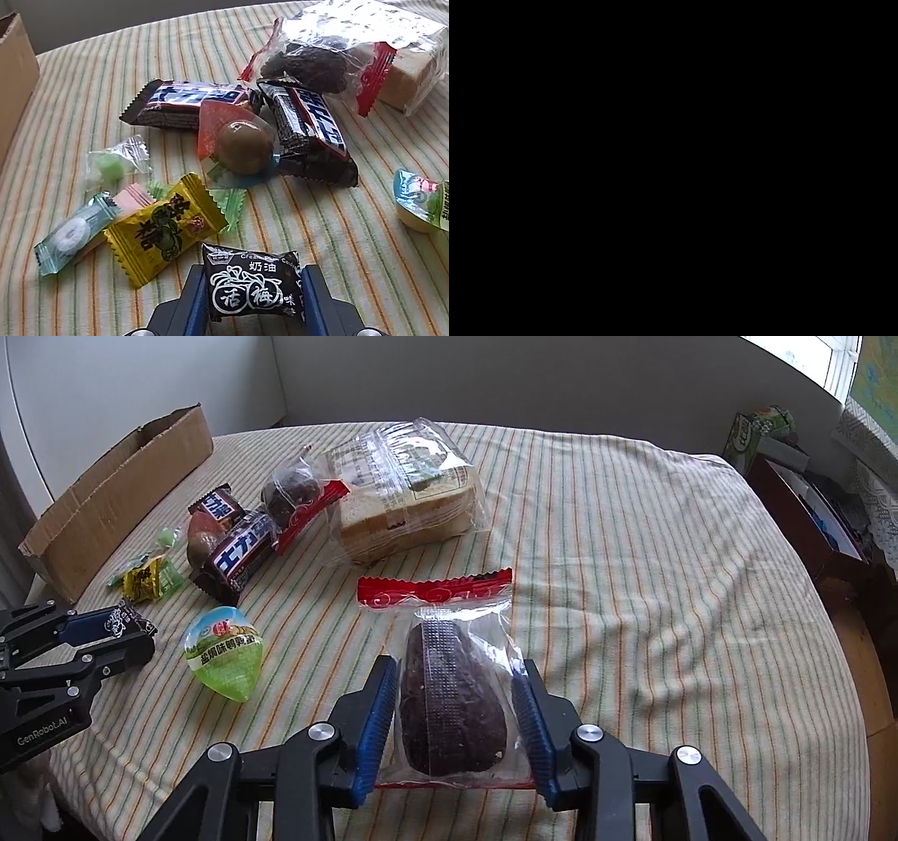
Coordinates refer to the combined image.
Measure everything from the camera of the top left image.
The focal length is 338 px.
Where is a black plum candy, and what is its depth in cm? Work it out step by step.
Location: (251, 289)
Endpoints: (207, 282), (300, 278)
Size in pixels = sqrt((300 - 207)^2 + (282 - 278)^2) = 93 px
Real size ≈ 3.1 cm
Depth = focal length * real size / size in pixels = 338 * 3.1 / 93 = 11.3 cm
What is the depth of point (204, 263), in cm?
11.1
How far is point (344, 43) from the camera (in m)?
0.18
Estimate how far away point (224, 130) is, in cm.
15.8
